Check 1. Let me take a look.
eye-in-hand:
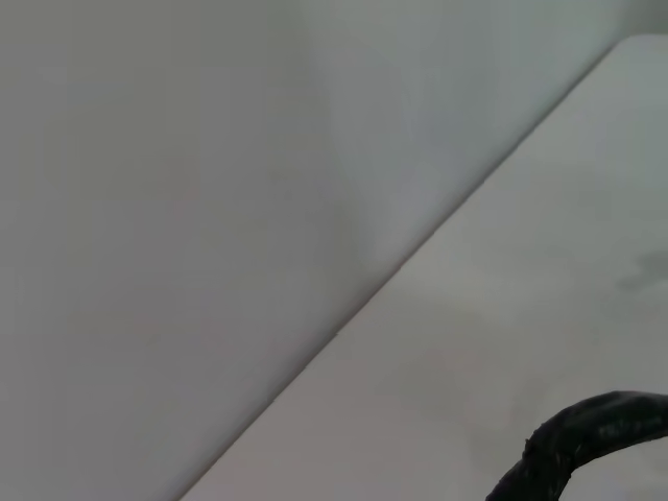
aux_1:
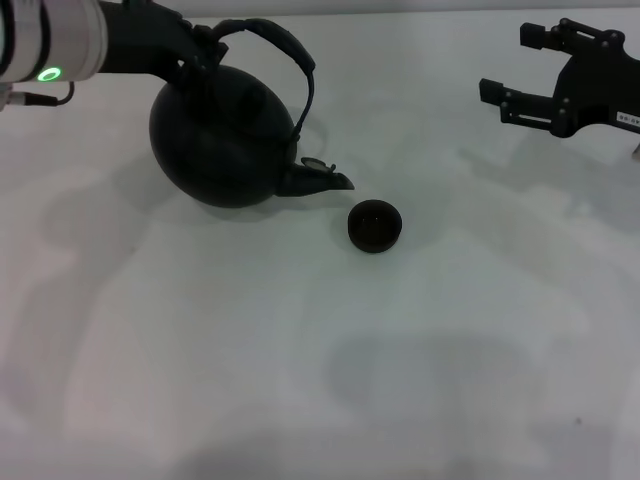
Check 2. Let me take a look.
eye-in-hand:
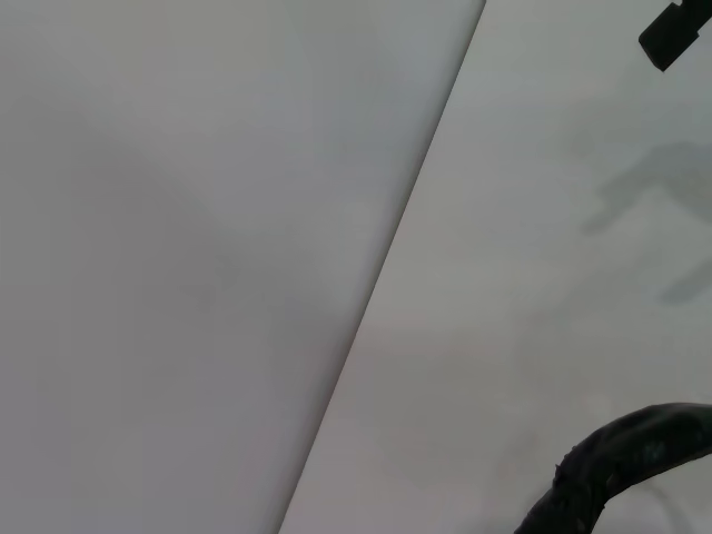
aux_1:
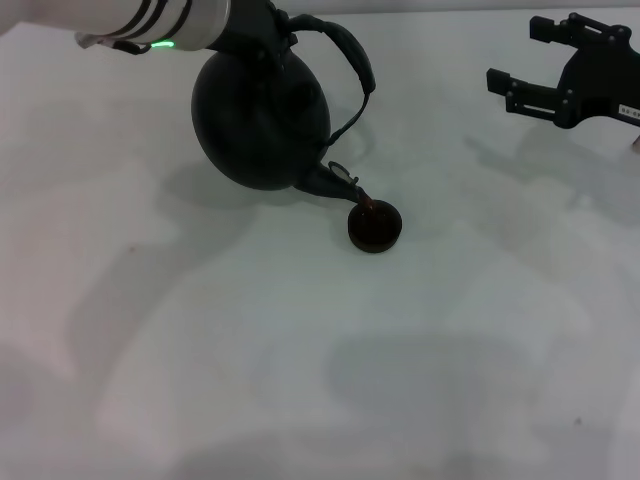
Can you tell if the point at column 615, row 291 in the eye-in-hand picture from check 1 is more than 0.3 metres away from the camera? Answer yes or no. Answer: yes
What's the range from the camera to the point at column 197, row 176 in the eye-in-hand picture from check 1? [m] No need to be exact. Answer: 0.35
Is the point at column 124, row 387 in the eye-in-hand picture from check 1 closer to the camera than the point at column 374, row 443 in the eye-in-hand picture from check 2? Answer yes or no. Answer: yes
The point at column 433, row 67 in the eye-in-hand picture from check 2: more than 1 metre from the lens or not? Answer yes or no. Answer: no
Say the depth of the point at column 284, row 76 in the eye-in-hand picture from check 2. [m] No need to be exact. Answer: 0.42
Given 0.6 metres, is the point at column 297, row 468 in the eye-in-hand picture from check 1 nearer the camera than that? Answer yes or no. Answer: yes
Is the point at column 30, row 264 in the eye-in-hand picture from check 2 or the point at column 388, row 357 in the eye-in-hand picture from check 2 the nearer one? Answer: point at column 30, row 264 in the eye-in-hand picture from check 2
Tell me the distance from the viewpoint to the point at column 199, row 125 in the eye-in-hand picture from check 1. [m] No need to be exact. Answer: 0.34
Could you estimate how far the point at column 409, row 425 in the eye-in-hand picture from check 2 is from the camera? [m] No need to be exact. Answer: 0.44
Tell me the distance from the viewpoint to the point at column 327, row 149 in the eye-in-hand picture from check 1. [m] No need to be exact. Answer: 0.43
